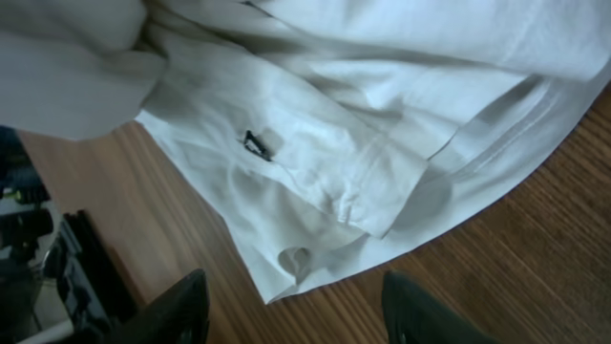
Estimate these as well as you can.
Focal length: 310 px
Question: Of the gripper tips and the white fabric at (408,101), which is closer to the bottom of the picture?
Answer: The gripper tips.

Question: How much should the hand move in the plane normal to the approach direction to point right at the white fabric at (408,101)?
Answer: Right 4.2 centimetres, up 4.5 centimetres.

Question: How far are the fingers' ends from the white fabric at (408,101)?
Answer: Roughly 8.1 centimetres.

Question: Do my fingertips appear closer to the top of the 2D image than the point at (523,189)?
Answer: No.

